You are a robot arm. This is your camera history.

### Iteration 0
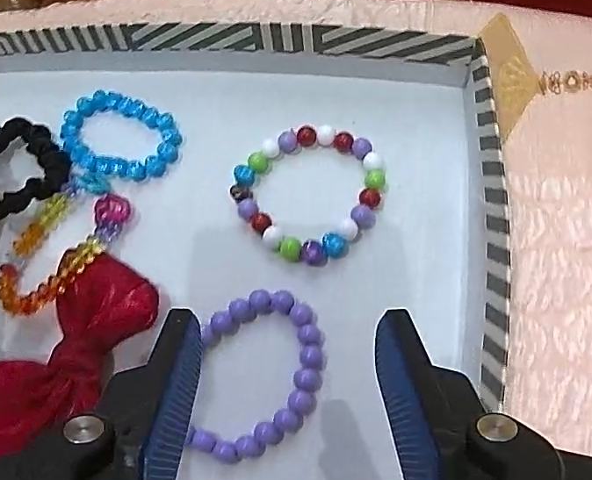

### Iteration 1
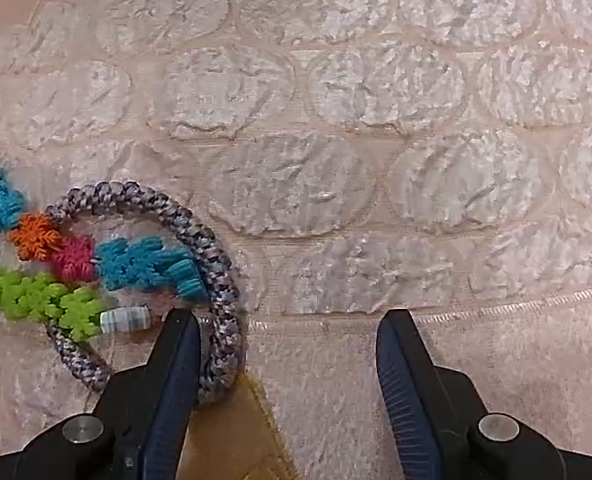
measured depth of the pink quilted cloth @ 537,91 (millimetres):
136
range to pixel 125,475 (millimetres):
74
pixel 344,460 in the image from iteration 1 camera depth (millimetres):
119
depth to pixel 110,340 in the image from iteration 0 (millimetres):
207
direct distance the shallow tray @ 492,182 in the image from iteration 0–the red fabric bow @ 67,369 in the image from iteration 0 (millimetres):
188
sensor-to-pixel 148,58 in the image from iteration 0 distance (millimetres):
274
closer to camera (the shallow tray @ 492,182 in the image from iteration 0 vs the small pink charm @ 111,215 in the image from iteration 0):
shallow tray
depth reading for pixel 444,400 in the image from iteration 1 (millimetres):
88
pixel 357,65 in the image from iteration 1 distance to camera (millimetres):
142
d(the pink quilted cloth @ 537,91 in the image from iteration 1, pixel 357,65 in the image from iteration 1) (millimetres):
51
